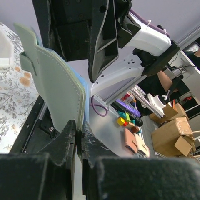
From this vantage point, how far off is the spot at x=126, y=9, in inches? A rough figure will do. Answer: Approximately 12 in.
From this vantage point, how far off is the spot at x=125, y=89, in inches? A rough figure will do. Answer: Approximately 35 in.
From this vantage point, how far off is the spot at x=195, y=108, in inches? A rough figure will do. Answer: Approximately 186 in.
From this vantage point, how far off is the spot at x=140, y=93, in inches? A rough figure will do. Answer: Approximately 57 in.
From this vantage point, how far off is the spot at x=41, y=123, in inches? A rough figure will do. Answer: Approximately 21 in.
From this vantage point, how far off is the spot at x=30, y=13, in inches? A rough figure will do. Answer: Approximately 28 in.
